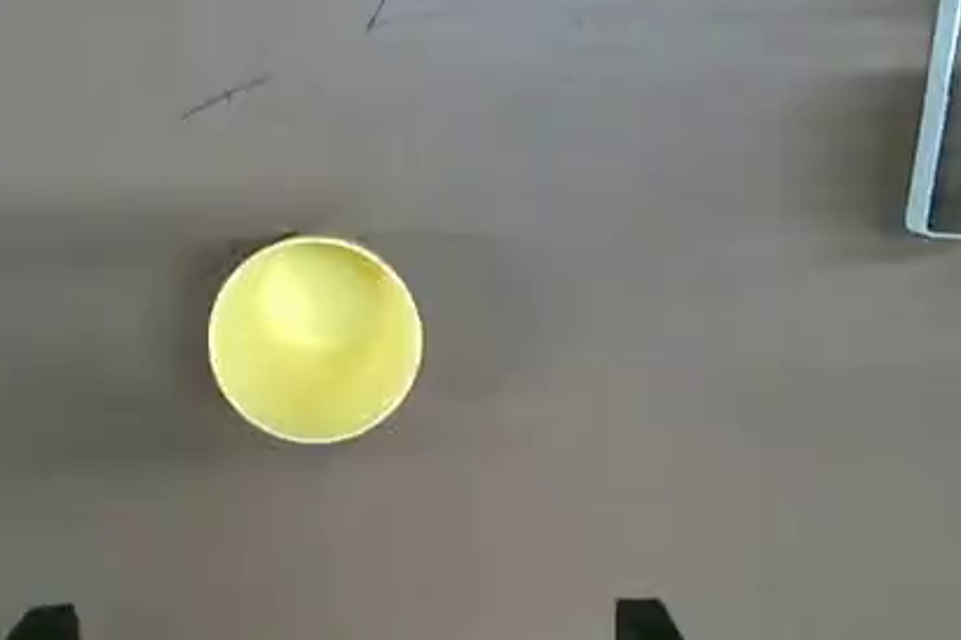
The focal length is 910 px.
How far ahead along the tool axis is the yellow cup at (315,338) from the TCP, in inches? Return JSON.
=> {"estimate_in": 9.0}
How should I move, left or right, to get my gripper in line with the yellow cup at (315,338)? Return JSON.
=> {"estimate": "left"}
